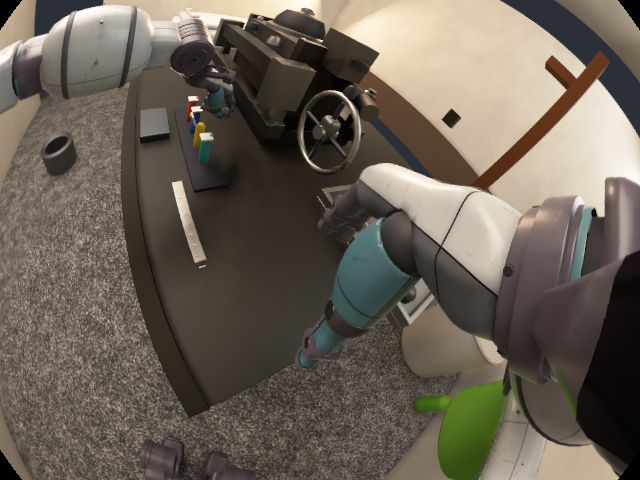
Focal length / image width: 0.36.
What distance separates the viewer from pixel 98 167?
3.261 ft

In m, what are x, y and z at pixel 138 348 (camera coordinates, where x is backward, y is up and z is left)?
(-0.727, -0.487, 0.814)

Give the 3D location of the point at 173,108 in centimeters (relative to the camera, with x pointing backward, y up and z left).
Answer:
(-58.8, 45.1, 50.2)

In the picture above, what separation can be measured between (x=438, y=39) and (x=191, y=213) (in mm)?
2424

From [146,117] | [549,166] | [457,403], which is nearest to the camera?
[457,403]

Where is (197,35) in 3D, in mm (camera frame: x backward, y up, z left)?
(-223, 321, 192)

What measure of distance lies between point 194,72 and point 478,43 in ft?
7.339

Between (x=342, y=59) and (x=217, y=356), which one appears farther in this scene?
(x=342, y=59)

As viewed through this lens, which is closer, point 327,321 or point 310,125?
point 327,321

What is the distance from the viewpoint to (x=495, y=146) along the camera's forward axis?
1.384 meters

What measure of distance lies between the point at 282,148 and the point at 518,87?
1.940 metres

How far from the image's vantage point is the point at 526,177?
1.252 metres

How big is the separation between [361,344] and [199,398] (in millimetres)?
1156

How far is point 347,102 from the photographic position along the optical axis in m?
0.340

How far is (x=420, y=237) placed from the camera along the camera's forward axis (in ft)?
0.268

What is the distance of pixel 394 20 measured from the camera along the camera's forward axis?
1.537 metres

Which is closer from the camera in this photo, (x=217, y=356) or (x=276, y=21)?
(x=217, y=356)

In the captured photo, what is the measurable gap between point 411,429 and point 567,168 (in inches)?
85.83

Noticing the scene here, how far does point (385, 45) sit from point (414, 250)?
2716 millimetres

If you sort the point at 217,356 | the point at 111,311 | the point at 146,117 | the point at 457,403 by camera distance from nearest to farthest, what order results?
the point at 217,356
the point at 457,403
the point at 146,117
the point at 111,311

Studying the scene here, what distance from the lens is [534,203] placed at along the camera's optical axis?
1249 mm

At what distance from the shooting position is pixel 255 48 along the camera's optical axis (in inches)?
20.84

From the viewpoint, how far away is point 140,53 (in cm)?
17.0
